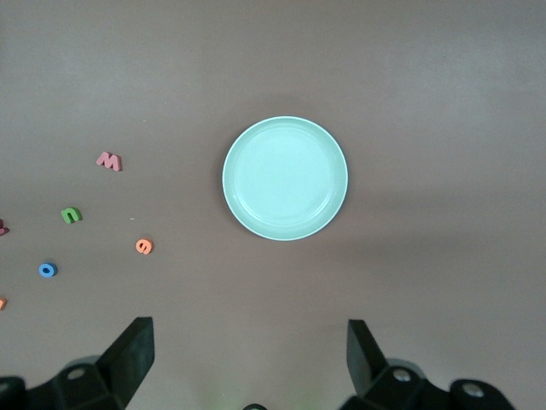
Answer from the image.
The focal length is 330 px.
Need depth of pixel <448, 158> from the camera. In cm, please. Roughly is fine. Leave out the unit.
55
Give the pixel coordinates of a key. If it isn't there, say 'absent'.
absent
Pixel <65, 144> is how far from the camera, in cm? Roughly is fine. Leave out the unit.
52
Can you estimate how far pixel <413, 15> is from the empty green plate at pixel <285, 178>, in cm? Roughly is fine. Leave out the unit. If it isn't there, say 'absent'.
31
